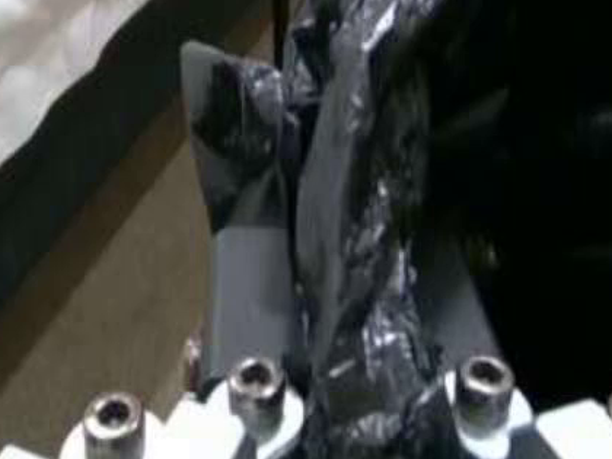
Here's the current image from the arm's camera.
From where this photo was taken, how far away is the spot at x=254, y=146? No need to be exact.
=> roughly 0.14 m
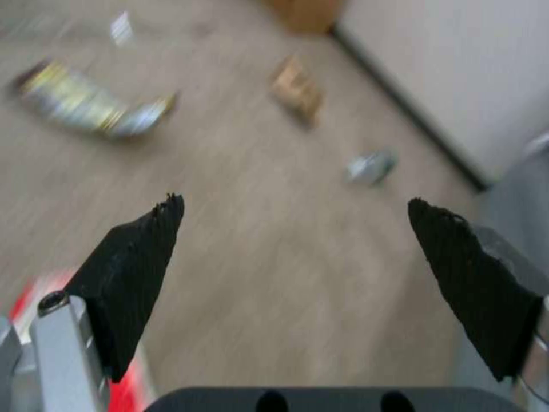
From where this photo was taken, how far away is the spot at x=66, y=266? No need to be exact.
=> roughly 0.30 m
